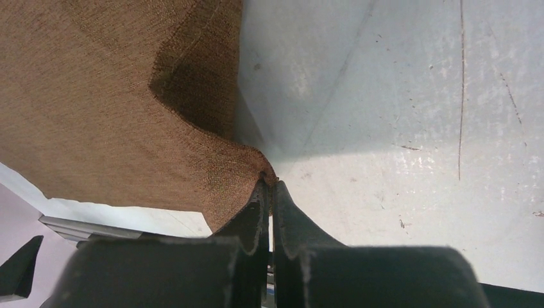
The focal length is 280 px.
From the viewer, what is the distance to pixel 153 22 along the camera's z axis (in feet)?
0.41

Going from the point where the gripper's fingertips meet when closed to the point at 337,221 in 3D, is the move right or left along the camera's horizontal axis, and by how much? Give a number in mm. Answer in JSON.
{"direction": "right", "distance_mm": 43}

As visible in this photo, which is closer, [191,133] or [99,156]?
[191,133]

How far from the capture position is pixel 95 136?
227 mm

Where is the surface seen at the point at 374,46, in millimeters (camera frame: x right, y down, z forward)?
(36, -39, 99)

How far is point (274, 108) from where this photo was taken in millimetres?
136

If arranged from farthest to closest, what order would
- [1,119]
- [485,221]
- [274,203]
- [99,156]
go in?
[1,119] → [99,156] → [485,221] → [274,203]

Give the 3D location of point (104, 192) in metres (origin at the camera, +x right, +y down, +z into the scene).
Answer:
(-0.193, 0.043, 0.311)

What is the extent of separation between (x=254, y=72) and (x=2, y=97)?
256mm

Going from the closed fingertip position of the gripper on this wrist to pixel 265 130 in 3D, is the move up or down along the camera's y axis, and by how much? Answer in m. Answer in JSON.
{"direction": "up", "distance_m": 0.030}

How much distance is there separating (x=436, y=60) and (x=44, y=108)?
0.914 ft

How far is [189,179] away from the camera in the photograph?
21.4cm

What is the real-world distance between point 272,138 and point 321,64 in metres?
0.05

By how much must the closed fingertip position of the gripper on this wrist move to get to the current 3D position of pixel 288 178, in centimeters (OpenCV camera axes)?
(1.0, -0.2, 2.0)

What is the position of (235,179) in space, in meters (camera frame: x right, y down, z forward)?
(-0.022, 0.014, 0.159)

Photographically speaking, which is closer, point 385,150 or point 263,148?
point 385,150

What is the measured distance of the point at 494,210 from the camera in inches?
5.02

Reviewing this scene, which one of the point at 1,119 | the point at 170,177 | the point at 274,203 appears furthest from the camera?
the point at 1,119

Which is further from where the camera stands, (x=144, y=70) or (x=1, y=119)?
(x=1, y=119)

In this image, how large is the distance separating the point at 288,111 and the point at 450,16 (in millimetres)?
72

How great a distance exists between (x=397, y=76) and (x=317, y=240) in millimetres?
68

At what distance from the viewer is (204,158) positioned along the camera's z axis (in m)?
0.16

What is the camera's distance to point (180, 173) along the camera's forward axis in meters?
0.21

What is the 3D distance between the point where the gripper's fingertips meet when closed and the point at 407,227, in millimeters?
83

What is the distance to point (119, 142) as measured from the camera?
0.22 metres

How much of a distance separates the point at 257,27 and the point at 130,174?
20.4 centimetres

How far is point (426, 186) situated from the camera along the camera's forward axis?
0.13 m
